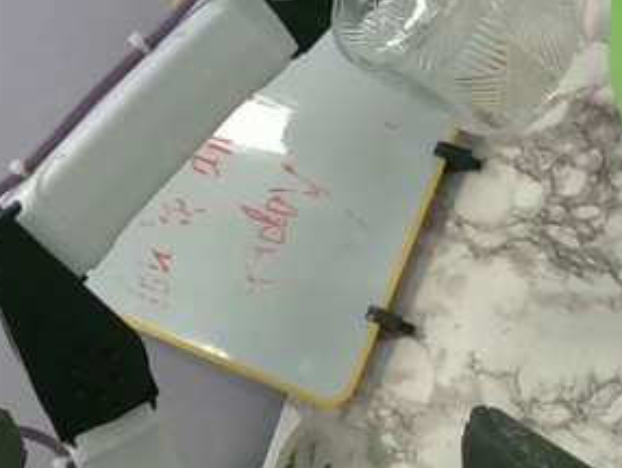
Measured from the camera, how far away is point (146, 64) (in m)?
0.457

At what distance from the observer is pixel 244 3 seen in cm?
46.2

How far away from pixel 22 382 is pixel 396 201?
38.2 cm

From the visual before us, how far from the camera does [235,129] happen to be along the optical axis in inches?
30.19

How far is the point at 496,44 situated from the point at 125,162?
0.212 metres

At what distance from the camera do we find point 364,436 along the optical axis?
0.706 meters

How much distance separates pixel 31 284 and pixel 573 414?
0.348 m

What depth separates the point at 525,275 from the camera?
2.098 ft

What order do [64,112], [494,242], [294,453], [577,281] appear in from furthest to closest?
[64,112] > [294,453] > [494,242] > [577,281]

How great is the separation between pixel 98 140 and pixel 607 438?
349 millimetres

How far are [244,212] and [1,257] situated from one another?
0.350m

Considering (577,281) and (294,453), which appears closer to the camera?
(577,281)

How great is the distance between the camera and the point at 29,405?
0.779m

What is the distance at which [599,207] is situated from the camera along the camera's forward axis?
1.990 feet

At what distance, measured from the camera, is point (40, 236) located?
43.2 centimetres

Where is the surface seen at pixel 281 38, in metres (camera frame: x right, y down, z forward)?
(-0.017, -0.105, 0.475)

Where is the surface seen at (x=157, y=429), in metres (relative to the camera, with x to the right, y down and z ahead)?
(-0.089, 0.113, 0.482)

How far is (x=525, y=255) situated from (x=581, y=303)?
74mm

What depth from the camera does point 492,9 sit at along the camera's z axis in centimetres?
31.6

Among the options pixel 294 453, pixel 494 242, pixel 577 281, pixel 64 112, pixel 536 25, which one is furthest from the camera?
pixel 64 112

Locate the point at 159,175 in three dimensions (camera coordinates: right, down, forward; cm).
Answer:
(-8.2, -3.1, 46.2)
